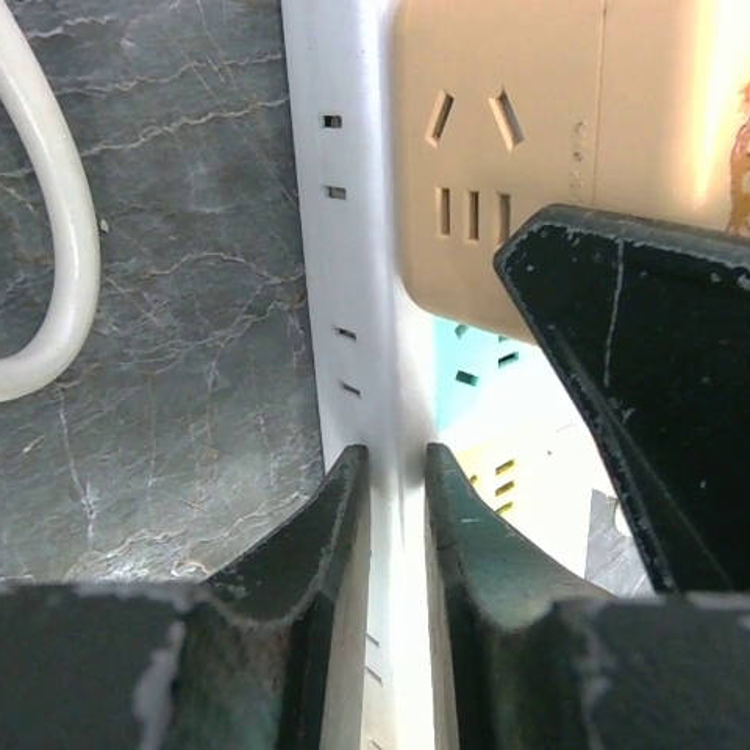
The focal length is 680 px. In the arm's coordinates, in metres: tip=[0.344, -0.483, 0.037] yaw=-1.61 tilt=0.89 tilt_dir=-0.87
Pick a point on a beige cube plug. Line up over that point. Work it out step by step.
Beige cube plug: pixel (677, 110)
Spot straight below the gripper: (326, 428)
Gap right in the image: about -0.013 m (measured parallel to the ground, though from here the point appears right of the landing spot)
Gap up in the image: about 0.070 m
Image right, in the arm's axes = (cos(yaw), sin(yaw)) = (cos(-1.61), sin(-1.61)) = (-0.039, -0.999)
Image up, in the arm's axes = (-sin(yaw), cos(yaw)) = (0.999, -0.039)
Move = gap right * image right + gap up * image up = -0.013 * (-0.039, -0.999) + 0.070 * (0.999, -0.039) = (0.070, 0.010) m
Target = tip + move = (0.344, -0.483) + (0.070, 0.010) = (0.414, -0.473) m
Distance to move = sqrt(0.070^2 + 0.010^2) = 0.071 m
Lined up to begin with (within 0.02 m)? 0.071 >= 0.02, so no
